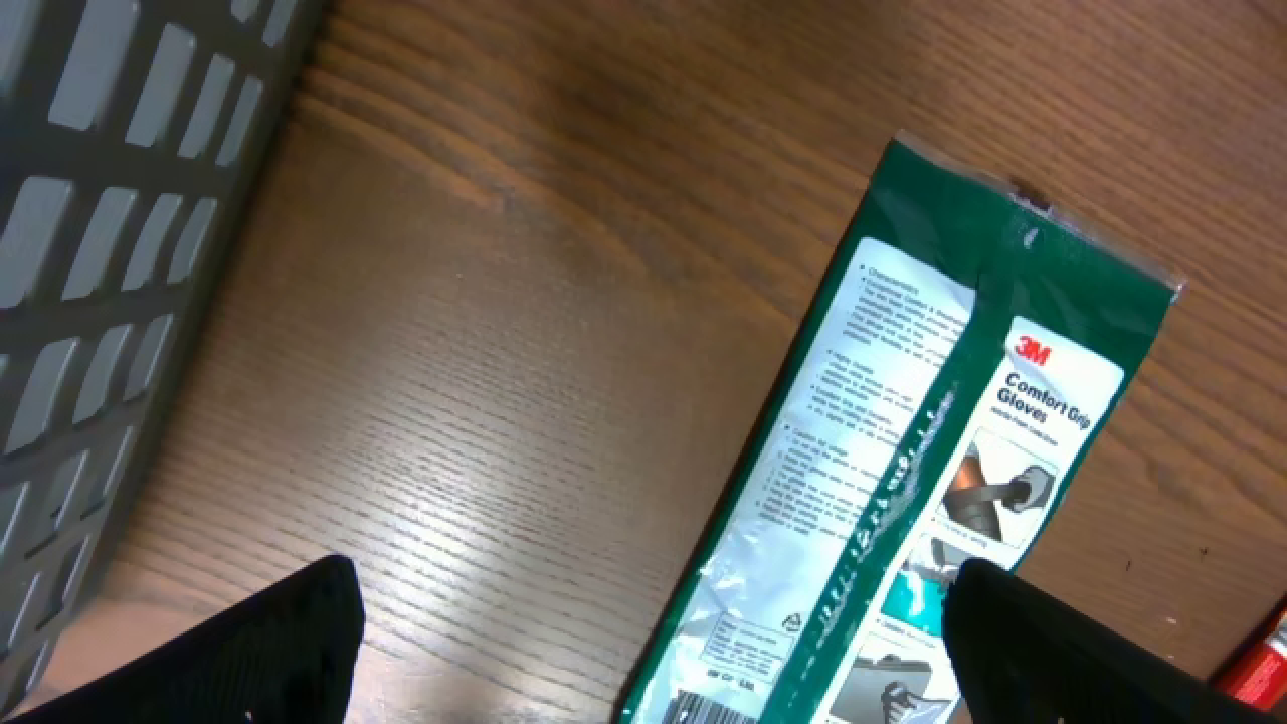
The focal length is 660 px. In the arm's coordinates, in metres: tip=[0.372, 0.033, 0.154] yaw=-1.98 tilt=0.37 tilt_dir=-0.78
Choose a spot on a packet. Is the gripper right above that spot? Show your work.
Packet: at (980, 324)
Going straight down, the gripper lands at: (587, 404)
Offset right in the picture ≈ 0.155 m
Offset up in the picture ≈ 0.031 m
Picture right, in the arm's axes = (cos(yaw), sin(yaw)) = (cos(-1.98), sin(-1.98)) = (-0.398, -0.917)
Picture up, in the arm's axes = (-sin(yaw), cos(yaw)) = (0.917, -0.398)
Move = offset right · picture right + offset up · picture up = 0.155 · (-0.398, -0.917) + 0.031 · (0.917, -0.398) = (-0.033, -0.154) m
New position = tip + move = (0.372, 0.033) + (-0.033, -0.154) = (0.339, -0.121) m
Length of the move = √((-0.033)² + (-0.154)²) = 0.157 m
Lined up (within 0.02 m)? 0.157 ≥ 0.02, so no
